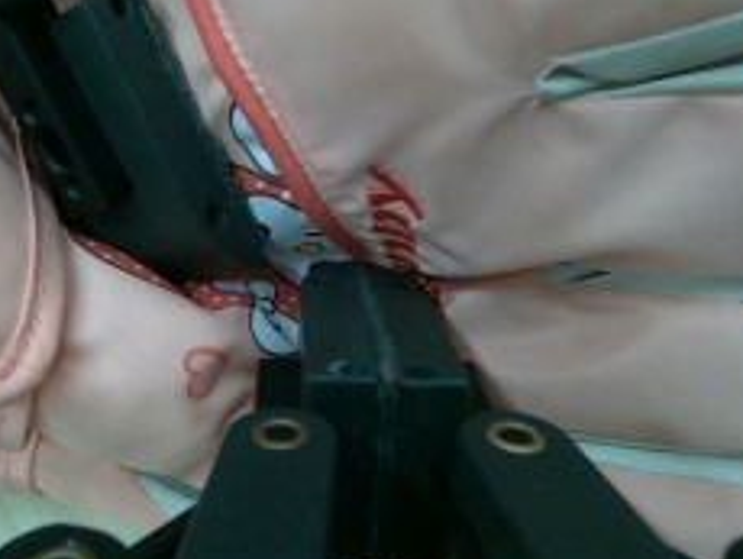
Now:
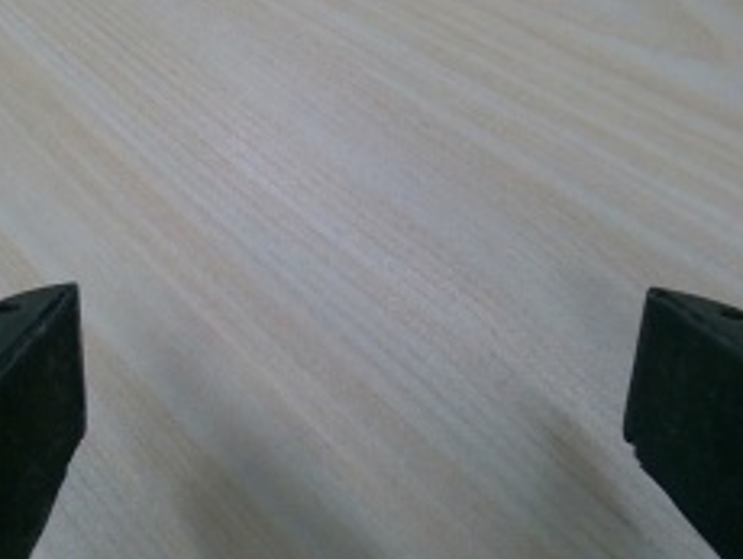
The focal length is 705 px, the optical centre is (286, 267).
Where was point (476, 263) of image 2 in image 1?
hidden
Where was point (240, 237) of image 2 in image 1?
hidden
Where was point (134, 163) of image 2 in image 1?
hidden
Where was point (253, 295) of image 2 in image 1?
hidden
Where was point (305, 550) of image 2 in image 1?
out of view
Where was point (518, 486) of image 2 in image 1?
out of view
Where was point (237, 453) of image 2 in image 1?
out of view
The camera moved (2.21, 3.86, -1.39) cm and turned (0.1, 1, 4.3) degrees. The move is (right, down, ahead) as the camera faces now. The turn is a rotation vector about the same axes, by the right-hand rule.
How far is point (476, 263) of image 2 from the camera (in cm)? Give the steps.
Match in image 1: hidden, so can't triangulate
Depth ≈ 13.0 cm
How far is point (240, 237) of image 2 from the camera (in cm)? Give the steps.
Match in image 1: hidden, so can't triangulate
Depth ≈ 13.8 cm
